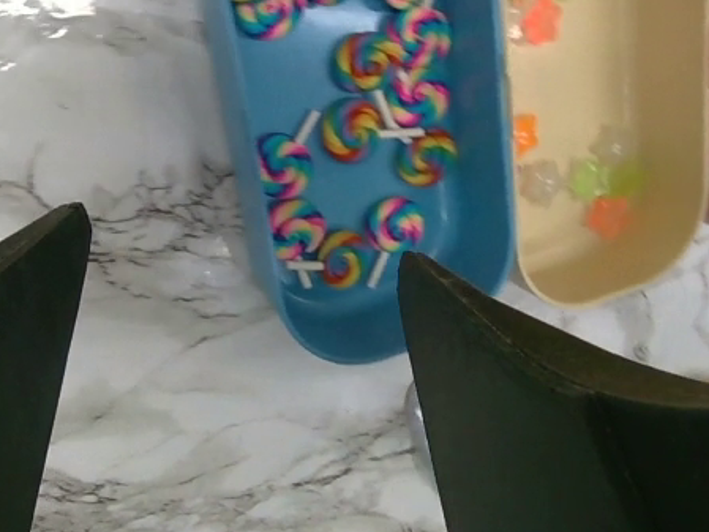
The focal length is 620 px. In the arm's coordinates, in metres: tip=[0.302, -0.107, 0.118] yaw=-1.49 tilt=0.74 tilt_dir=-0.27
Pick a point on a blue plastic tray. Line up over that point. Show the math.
Blue plastic tray: at (272, 81)
Going straight down, the gripper lands at: (169, 191)
Error right in the picture ≈ 0.041 m
Error up in the picture ≈ 0.043 m
Picture right, in the arm's axes = (cos(yaw), sin(yaw)) = (cos(-1.49), sin(-1.49)) = (0.081, -0.997)
Picture up, in the arm's axes = (-sin(yaw), cos(yaw)) = (0.997, 0.081)
Move = error right × picture right + error up × picture up = 0.041 × (0.081, -0.997) + 0.043 × (0.997, 0.081) = (0.046, -0.037) m
New position = tip + move = (0.302, -0.107) + (0.046, -0.037) = (0.348, -0.144) m
Distance to move = √(0.046² + (-0.037)²) = 0.059 m
Lined up already (within 0.02 m)? 0.059 ≥ 0.02, so no
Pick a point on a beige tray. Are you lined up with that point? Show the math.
Beige tray: at (627, 63)
Going straight down, the gripper lands at: (169, 191)
Error right in the picture ≈ 0.216 m
Error up in the picture ≈ 0.051 m
Picture right, in the arm's axes = (cos(yaw), sin(yaw)) = (cos(-1.49), sin(-1.49)) = (0.081, -0.997)
Picture up, in the arm's axes = (-sin(yaw), cos(yaw)) = (0.997, 0.081)
Move = error right × picture right + error up × picture up = 0.216 × (0.081, -0.997) + 0.051 × (0.997, 0.081) = (0.068, -0.211) m
New position = tip + move = (0.302, -0.107) + (0.068, -0.211) = (0.370, -0.318) m
Distance to move = √(0.068² + (-0.211)²) = 0.222 m
Lined up (within 0.02 m)? 0.222 ≥ 0.02, so no
